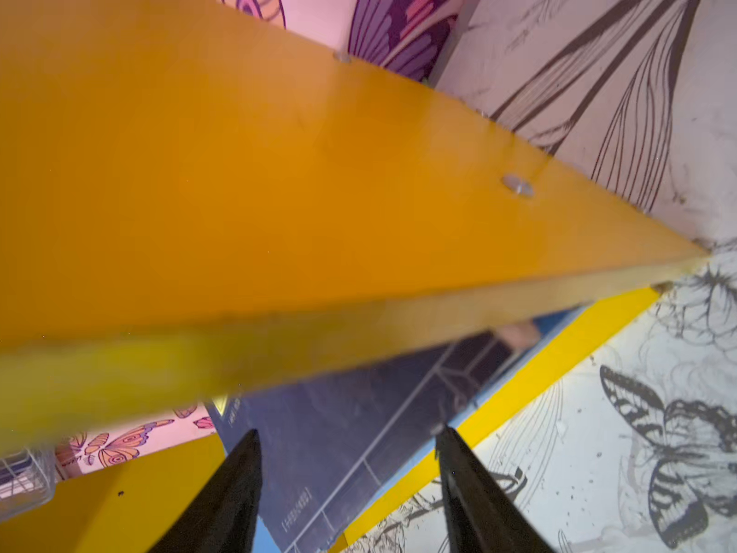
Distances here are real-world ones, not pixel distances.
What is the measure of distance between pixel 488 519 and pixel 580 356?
0.18 metres

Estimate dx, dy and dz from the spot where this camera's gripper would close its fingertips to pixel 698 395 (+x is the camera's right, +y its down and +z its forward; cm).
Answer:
(17.9, 0.9, 8.1)

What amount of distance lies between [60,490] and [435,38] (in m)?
0.64

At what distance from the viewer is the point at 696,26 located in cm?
16.7

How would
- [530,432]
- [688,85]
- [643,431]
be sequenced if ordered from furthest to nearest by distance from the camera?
[530,432], [643,431], [688,85]

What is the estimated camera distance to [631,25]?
0.609ft

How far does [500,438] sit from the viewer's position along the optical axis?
26.5 cm

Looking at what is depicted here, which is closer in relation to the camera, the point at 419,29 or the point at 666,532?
the point at 666,532

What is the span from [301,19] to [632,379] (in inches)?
13.09

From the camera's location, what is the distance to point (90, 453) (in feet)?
1.85

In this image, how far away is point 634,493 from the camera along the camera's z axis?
19.9 cm

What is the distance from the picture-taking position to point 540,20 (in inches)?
8.76

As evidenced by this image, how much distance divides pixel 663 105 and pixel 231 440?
0.30 meters

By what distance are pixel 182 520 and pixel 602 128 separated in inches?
10.32

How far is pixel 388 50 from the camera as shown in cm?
29.3

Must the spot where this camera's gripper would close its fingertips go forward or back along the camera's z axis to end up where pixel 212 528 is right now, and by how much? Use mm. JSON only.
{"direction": "back", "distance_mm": 34}

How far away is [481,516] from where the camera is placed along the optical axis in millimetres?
69

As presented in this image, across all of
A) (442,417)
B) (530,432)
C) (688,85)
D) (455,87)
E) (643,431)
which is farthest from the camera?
(455,87)

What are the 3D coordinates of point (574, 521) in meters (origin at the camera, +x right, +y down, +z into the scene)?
(0.139, 0.156, 0.225)

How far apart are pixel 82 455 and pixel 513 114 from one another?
2.750 feet

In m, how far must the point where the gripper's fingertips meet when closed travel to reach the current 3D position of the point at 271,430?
0.07

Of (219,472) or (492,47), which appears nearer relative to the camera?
(219,472)

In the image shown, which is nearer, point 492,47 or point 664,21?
point 664,21

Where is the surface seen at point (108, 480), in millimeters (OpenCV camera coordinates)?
(-332, 244, 380)

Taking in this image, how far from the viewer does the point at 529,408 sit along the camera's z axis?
9.65 inches

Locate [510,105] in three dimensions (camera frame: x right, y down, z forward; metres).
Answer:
(0.107, -0.122, 0.242)

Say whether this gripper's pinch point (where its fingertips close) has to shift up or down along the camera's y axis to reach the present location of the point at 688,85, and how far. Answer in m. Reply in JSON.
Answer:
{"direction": "up", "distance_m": 0.141}
